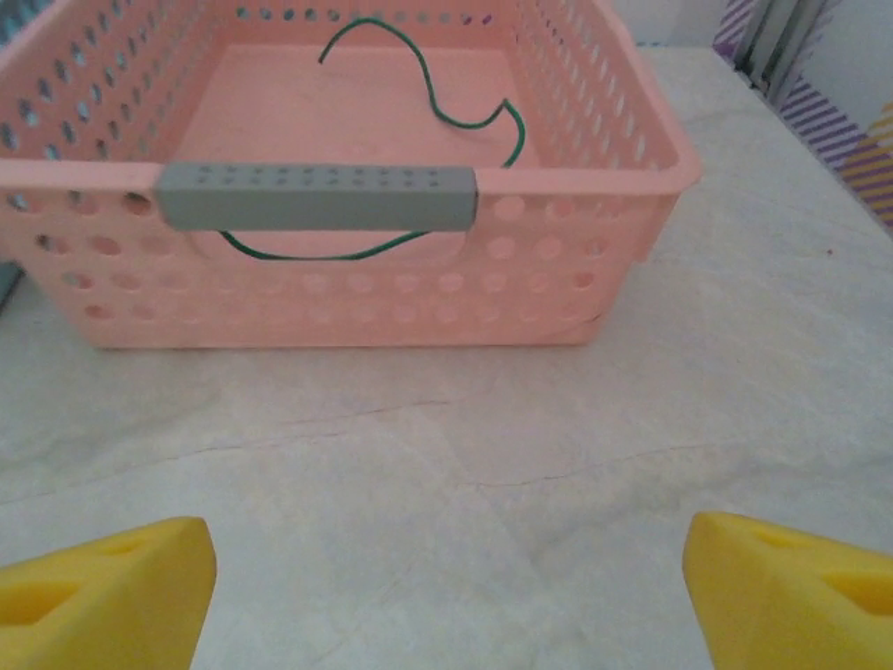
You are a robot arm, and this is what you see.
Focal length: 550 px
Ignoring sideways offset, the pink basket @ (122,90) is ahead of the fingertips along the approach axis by 18.7cm.
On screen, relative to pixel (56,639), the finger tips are higher.
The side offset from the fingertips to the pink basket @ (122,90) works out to 13.9cm to the left.
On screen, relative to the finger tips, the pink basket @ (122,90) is higher.
